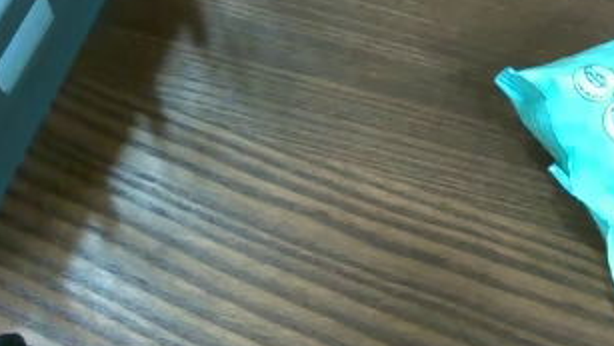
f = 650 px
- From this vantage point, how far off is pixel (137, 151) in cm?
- 22.0 centimetres
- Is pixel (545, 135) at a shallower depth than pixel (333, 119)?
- yes
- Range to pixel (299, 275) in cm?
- 20.6 centimetres
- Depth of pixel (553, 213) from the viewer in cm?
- 21.2 centimetres
